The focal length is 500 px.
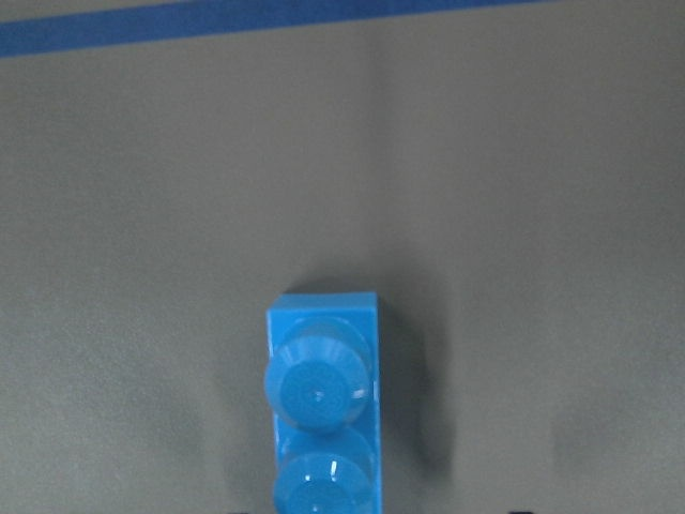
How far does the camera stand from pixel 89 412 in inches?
6.82

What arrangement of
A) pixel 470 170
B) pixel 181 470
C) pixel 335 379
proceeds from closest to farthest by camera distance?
pixel 335 379
pixel 470 170
pixel 181 470

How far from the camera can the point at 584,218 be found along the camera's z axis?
0.499 feet

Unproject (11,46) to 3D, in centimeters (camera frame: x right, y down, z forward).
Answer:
(-10.2, -6.6, 15.3)

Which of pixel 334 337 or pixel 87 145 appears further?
pixel 87 145

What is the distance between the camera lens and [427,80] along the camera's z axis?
14.8cm

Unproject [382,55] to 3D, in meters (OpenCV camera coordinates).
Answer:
(0.012, -0.060, 0.147)

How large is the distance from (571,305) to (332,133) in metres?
0.09

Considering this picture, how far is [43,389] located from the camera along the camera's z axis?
173 mm

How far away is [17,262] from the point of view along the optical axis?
0.17 metres

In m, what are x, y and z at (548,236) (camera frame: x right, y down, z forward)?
(0.063, -0.007, 0.154)

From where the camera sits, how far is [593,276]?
155 millimetres

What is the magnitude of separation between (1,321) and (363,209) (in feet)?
0.42

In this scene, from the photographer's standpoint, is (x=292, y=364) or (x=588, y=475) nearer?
(x=292, y=364)

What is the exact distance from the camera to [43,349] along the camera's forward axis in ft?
0.56

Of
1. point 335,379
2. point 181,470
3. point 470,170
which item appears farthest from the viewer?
point 181,470

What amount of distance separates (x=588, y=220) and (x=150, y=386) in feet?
0.50

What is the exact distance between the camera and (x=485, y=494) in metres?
0.17

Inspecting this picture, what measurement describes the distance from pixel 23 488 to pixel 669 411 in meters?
0.23

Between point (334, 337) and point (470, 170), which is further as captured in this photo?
point (470, 170)

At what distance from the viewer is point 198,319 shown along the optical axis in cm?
16.5

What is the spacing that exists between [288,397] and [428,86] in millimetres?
97

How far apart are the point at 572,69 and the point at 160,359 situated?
158mm
